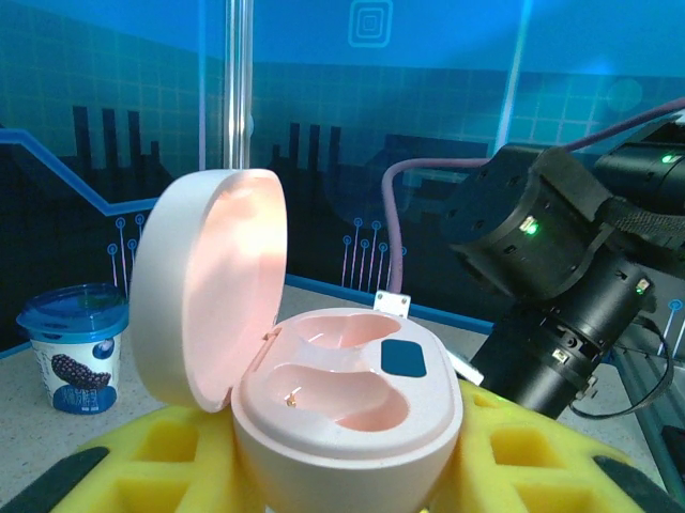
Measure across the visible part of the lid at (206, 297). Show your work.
Actual size ≈ 3.6 cm
Endpoints: (197, 405), (217, 170)
Size in pixels = √((217 - 197)² + (405 - 170)²) = 236 px
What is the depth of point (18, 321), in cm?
38.0
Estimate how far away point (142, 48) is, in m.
0.630
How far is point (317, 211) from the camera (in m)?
0.823
